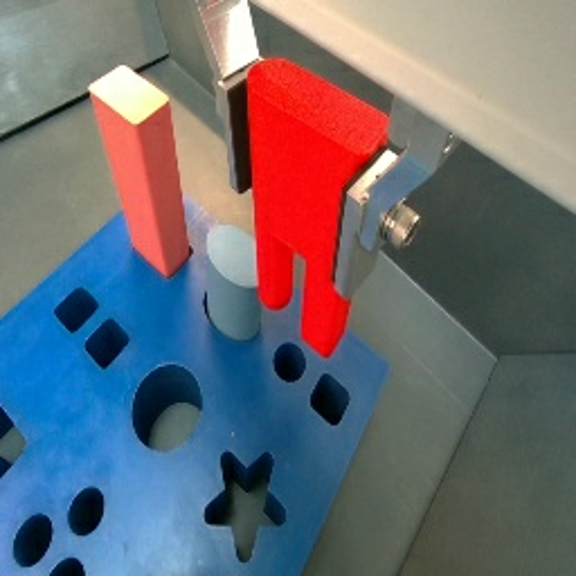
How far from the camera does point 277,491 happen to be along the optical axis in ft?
0.68

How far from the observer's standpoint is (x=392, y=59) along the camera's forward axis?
2.93 inches

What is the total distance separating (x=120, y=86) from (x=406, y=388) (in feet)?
0.87

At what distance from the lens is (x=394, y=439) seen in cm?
27.6

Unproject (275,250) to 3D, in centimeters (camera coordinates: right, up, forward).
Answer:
(-0.3, 1.3, 17.0)

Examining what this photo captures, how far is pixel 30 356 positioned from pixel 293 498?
0.600 feet

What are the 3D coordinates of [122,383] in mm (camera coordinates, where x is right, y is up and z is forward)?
(-103, -46, 225)

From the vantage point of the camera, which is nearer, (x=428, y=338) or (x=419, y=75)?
(x=419, y=75)

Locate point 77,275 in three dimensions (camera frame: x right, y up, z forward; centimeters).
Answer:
(-15.1, 0.7, 25.8)

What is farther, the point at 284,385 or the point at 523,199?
the point at 523,199

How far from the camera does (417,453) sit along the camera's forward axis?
0.896 ft

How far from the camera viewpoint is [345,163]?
0.374ft

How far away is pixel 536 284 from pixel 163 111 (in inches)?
11.30

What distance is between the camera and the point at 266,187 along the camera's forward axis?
0.477ft

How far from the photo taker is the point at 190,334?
9.69 inches

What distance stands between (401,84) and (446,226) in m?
0.26

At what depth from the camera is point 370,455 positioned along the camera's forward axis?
0.27 meters

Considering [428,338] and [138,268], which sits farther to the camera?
[428,338]

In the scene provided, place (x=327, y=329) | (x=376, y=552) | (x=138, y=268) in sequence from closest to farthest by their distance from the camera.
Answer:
(x=327, y=329) → (x=376, y=552) → (x=138, y=268)

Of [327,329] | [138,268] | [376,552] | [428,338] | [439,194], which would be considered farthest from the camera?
[428,338]

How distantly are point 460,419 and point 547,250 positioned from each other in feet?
0.39

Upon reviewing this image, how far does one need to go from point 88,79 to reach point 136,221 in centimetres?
28.3

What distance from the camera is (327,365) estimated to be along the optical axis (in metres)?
0.24
